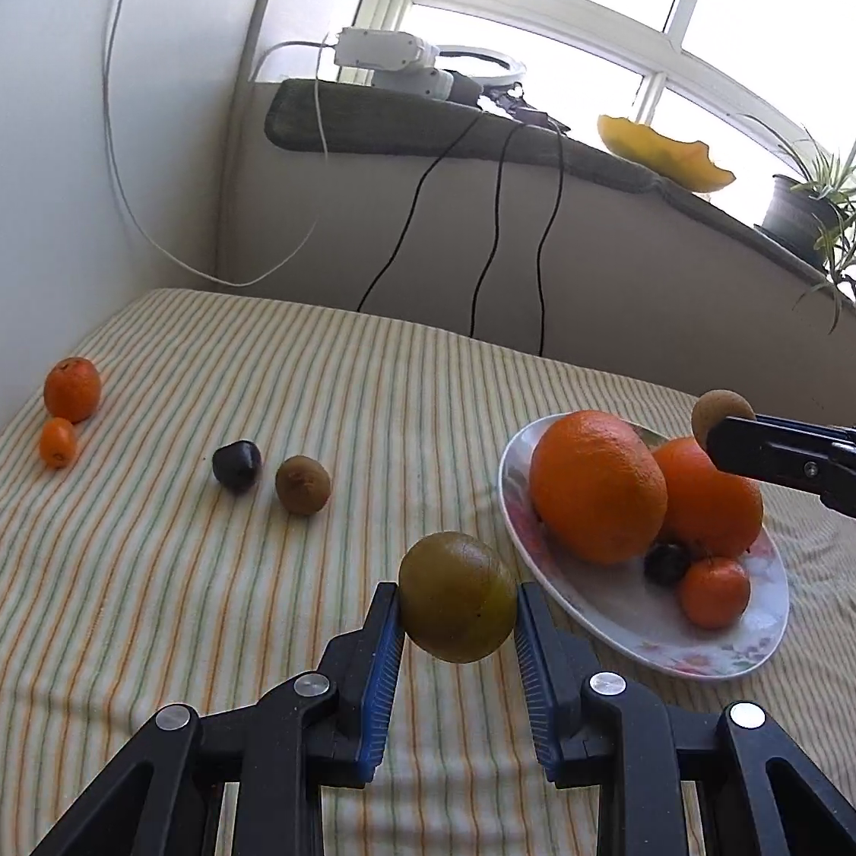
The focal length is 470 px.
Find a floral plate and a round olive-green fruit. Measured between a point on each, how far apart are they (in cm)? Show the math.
Floral plate: at (733, 654), depth: about 17.8 cm
Round olive-green fruit: at (457, 597), depth: about 10.6 cm
Difference in the image plane: about 13.8 cm
Depth difference = 17.8 - 10.6 = 7.2 cm
Distance = sqrt(difference in the image plane^2 + depth difference^2) = sqrt(13.8^2 + 7.2^2) = 15.6 cm
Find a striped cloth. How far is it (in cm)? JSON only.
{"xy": [165, 578], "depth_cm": 16.2}
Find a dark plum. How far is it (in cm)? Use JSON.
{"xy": [666, 564], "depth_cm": 22.2}
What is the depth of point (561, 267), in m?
0.483
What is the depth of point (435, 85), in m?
0.366
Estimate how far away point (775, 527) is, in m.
0.313
